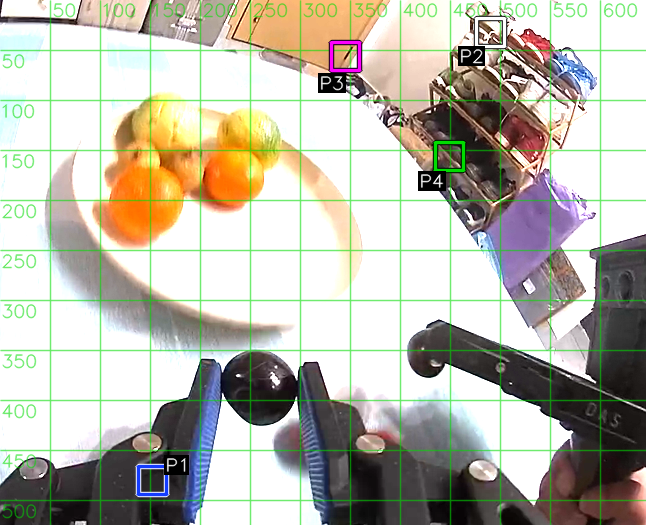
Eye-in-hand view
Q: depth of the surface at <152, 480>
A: 65 mm
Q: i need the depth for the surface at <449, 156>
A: 1794 mm
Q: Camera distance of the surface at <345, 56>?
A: 2558 mm
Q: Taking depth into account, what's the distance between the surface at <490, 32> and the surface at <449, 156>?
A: 720 mm
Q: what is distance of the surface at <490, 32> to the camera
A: 1512 mm
